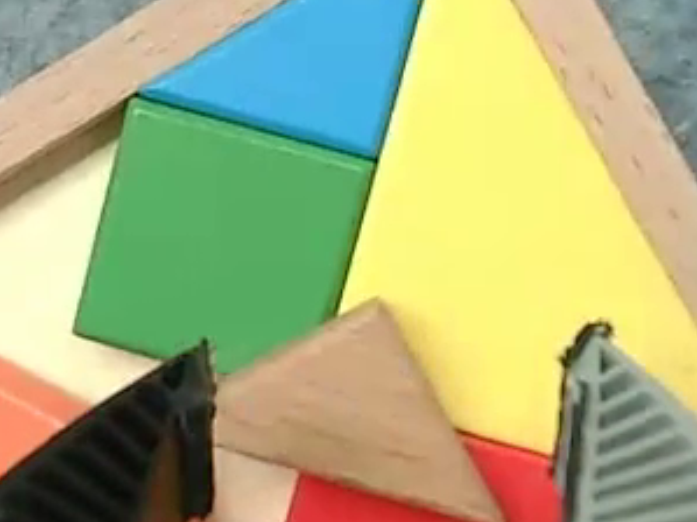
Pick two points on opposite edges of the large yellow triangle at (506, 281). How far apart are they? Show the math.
Real size ≈ 3.4 cm
Endpoints: (408, 338), (629, 212)
Apparent size = sqrt((629 - 408)^2 + (338 - 212)^2) = 254 px
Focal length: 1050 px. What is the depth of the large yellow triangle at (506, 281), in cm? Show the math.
Depth = focal length * real size / apparent size = 1050 * 3.4 / 254 = 14.1 cm
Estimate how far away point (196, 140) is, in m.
0.145
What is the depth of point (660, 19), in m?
0.147
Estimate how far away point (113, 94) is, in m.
0.148
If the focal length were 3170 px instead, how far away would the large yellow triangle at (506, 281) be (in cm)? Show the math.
Depth = focal length * real size / apparent size = 3170 * 3.4 / 254 = 42.4 cm
